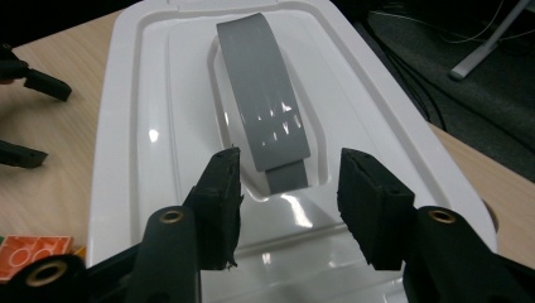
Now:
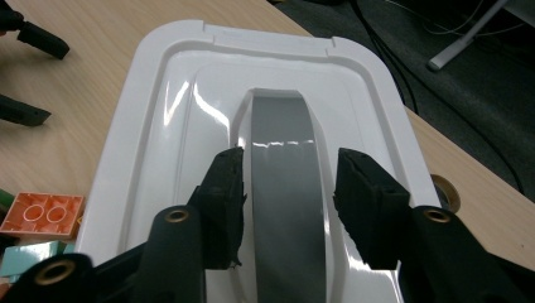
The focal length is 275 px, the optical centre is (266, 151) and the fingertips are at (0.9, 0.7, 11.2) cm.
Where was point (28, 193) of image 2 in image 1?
[16, 236]
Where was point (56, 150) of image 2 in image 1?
[52, 190]
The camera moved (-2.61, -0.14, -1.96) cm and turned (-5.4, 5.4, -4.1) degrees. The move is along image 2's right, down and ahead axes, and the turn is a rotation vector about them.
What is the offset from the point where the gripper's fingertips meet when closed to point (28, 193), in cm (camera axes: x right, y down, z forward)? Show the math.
Match in image 1: (16, 236)
Lens distortion: small
With the camera's turn undone = (16, 236) rotated by (5.4, -5.4, 4.1) degrees = (-34, 195)
Shift in x = -34 - 28 = -62 px
Pixels from centre = -34 - 266 = -300 px
Depth = (focal length * move right - pixels from centre * move ahead) / shift = (275 * (-2.61) - (-300) * (-1.96)) / (-62) = (-717.75 - 588) / (-62) = -1305.75 / (-62) = 21.1 cm
Right of the camera ≈ -18.5 cm
Down from the camera ≈ 3.3 cm
From the fingertips = (right, down, depth) - fingertips = (-18.5, 3.3, 21.1) - (0.9, 0.7, 11.2) = (-19.4, 2.6, 9.9) cm
Between the fingers? no
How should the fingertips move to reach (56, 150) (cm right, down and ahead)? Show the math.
Match in image 1: (52, 190)
Lens distortion: small
With the camera's turn undone = (52, 190) rotated by (5.4, -5.4, 4.1) degrees = (7, 148)
Shift in x = 7 - 56 = -49 px
Pixels from centre = 7 - 266 = -259 px
Depth = (focal length * move right - pixels from centre * move ahead) / shift = (275 * (-2.61) - (-259) * (-1.96)) / (-49) = (-717.75 - 507.64) / (-49) = -1225.39 / (-49) = 25.0 cm
Right of the camera ≈ -19.3 cm
Down from the camera ≈ 0.0 cm
From the fingertips = (right, down, depth) - fingertips = (-19.3, 0.0, 25.0) - (0.9, 0.7, 11.2) = (-20.2, -0.7, 13.8) cm
Between the fingers? no
